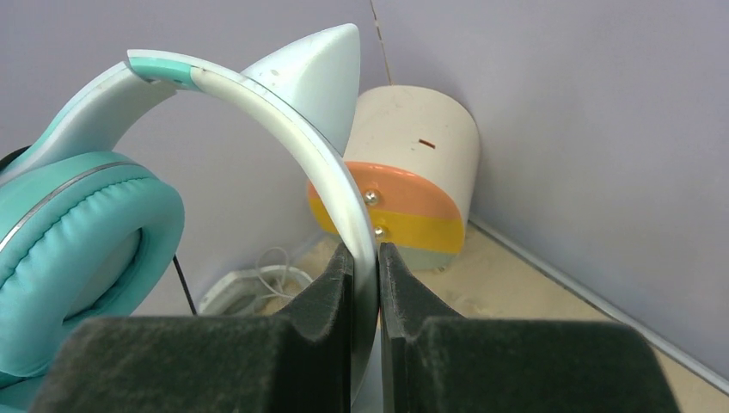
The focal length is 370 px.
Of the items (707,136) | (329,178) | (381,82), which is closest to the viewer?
(329,178)

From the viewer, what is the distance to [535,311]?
55.8cm

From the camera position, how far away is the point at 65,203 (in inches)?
4.94

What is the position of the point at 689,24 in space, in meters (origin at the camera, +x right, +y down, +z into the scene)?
(0.243, -0.144, 0.283)

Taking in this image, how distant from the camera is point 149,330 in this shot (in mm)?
34

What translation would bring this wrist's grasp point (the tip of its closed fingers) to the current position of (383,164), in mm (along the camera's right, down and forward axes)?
(16, -72, 292)

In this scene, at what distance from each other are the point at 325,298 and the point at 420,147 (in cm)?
39.5

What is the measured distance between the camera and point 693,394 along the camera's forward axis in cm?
45.7

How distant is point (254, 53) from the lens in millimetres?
486

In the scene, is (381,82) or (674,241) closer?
(674,241)

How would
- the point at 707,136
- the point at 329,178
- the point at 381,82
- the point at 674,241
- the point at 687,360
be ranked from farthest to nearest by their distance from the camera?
the point at 381,82 > the point at 687,360 > the point at 674,241 > the point at 707,136 > the point at 329,178

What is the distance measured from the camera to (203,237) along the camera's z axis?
0.561 meters

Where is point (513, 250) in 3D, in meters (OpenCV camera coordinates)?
(0.238, 0.064, 0.624)

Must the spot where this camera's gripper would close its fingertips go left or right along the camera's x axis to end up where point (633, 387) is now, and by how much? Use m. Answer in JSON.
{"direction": "right", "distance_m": 0.024}

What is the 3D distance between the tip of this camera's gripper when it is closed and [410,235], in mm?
382

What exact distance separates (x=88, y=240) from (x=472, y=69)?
467 millimetres

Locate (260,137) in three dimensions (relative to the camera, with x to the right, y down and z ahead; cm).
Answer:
(-16.0, -10.8, 53.5)

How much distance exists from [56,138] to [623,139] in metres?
0.455

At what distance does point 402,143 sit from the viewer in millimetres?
464

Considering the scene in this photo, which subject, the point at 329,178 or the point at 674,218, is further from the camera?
the point at 674,218

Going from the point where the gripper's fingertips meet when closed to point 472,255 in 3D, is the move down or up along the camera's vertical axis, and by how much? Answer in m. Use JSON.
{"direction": "down", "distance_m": 0.058}

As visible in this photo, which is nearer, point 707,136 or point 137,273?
point 137,273

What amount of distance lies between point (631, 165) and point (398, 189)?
0.836ft

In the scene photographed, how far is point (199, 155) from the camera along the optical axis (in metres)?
0.491

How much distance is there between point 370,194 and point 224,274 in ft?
1.020

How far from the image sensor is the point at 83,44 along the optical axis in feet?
1.243

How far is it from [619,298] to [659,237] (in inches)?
5.80
